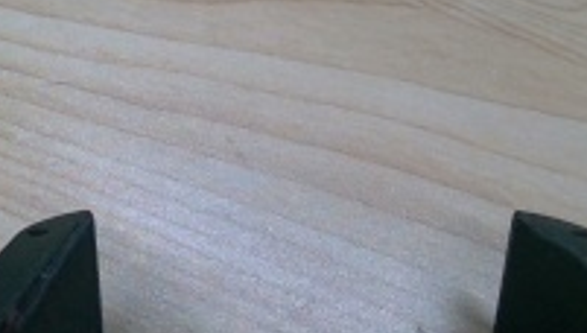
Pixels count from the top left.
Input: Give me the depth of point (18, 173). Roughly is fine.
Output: 118 mm
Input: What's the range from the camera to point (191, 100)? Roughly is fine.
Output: 130 mm
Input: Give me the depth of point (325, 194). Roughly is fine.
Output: 119 mm
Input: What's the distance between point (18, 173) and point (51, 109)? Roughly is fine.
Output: 16 mm
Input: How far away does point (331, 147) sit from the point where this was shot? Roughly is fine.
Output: 125 mm
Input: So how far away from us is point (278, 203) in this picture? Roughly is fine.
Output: 117 mm
